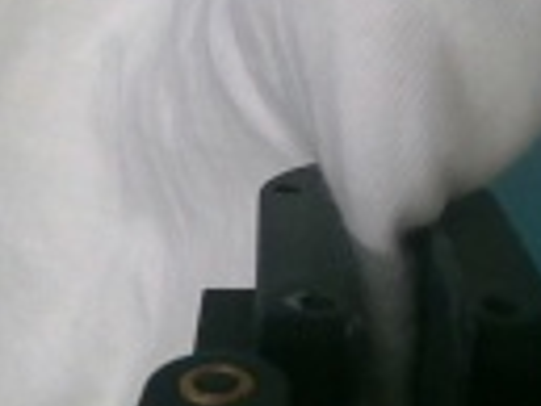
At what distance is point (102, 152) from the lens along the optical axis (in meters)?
0.18

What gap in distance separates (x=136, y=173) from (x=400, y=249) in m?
0.09

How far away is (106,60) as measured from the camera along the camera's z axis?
0.573 feet

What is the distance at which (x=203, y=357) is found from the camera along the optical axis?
0.07 meters

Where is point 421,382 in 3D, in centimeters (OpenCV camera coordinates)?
(1.5, 1.7, 8.8)

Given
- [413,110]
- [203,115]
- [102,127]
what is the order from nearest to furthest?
[413,110]
[203,115]
[102,127]

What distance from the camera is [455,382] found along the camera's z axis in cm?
7.7

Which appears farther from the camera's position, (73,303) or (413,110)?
(73,303)

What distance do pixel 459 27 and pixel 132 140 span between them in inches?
3.82

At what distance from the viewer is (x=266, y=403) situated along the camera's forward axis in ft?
0.22

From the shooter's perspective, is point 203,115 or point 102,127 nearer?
point 203,115

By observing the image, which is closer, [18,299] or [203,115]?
[203,115]

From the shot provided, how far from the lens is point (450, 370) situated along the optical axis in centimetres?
7.9

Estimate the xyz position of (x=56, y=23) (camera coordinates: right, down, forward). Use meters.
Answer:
(-0.042, -0.035, 0.178)

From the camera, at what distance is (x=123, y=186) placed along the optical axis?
17.8 centimetres

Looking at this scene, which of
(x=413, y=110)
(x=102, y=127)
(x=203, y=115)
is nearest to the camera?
(x=413, y=110)

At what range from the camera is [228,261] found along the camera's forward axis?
0.15 meters

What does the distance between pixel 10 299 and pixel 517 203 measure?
0.375 feet

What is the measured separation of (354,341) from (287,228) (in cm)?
1.8

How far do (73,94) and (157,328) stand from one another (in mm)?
49

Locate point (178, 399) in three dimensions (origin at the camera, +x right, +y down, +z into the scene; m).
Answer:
(-0.007, 0.015, 0.070)

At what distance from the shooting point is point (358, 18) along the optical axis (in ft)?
0.29
